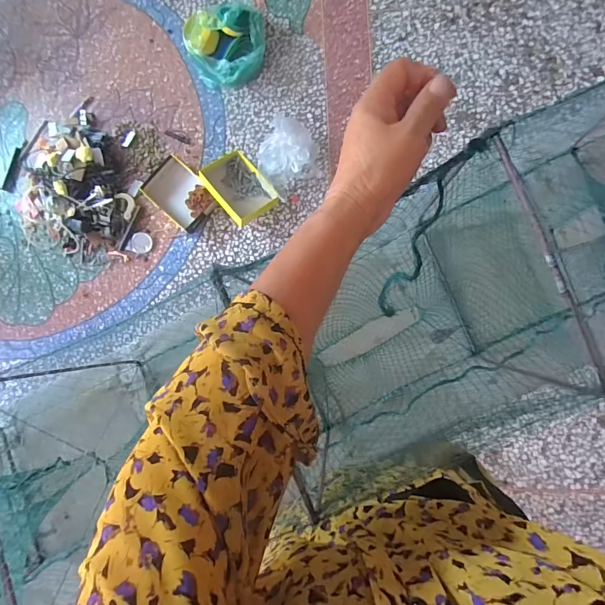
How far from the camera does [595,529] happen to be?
3.558 feet

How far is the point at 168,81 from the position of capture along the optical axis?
1.378 metres

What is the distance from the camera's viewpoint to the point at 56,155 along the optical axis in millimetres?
1322

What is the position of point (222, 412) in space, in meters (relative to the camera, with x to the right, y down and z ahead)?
(-0.043, 0.059, 0.211)

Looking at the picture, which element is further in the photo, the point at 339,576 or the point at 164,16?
the point at 164,16

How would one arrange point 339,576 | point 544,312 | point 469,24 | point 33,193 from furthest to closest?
point 33,193
point 469,24
point 544,312
point 339,576

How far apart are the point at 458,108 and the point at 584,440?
1.052 m

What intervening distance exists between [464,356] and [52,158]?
1441 millimetres

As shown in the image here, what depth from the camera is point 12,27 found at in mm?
1470

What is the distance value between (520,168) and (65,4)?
5.658 feet

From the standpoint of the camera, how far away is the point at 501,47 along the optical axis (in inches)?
48.11

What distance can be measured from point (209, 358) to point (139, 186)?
1270 millimetres

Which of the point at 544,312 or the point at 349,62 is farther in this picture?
the point at 349,62

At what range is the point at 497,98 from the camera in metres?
1.219

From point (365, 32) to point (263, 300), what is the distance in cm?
138.0

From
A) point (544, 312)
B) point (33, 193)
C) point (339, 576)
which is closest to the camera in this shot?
point (339, 576)

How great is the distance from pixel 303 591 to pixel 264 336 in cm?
14.2

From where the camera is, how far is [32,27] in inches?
57.27

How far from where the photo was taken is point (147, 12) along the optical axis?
1391 millimetres

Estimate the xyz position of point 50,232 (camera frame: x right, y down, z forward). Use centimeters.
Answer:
(-85.2, -23.6, 133.7)

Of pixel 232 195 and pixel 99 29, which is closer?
pixel 232 195

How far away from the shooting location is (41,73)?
4.753 ft

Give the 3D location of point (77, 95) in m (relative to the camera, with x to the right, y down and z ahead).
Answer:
(-0.806, -0.743, 1.419)
